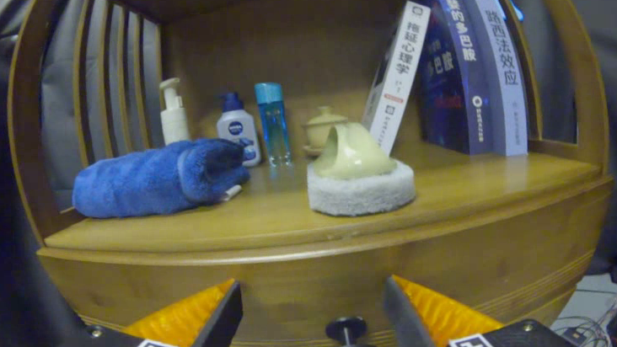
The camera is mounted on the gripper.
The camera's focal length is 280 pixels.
Pixel (x=469, y=315) sits 0.088 m from the camera.
The distance of pixel (x=464, y=195) from pixel (x=254, y=237) is about 0.143 m.
The camera's distance to pixel (x=508, y=122) is greater than its distance to pixel (x=464, y=195) by 0.074 m.
The depth at pixel (x=254, y=237) is 0.159 m.
